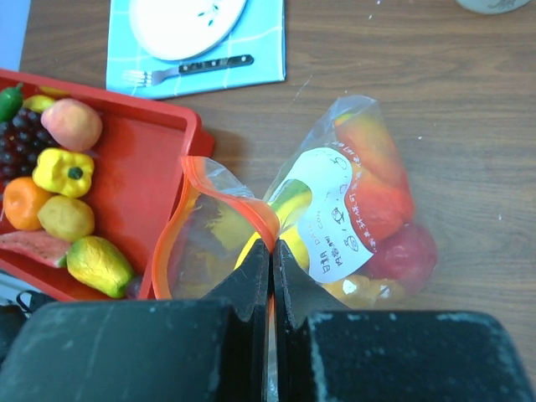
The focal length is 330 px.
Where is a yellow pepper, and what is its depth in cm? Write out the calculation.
Location: (62, 172)
Edge pixels: (58, 193), (67, 151)
Span in pixels = √((67 - 58)² + (193 - 151)²) = 43 px
Physical span ≈ 6.4 cm
Depth = focal length × physical span / span in pixels = 330 × 6.4 / 43 = 49.1 cm
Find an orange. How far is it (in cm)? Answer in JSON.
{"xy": [25, 198], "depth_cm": 50.9}
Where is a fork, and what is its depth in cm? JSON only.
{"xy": [132, 77], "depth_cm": 52.1}
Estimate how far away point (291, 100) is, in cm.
43.5
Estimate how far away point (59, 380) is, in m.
0.03
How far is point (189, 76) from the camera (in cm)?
48.5
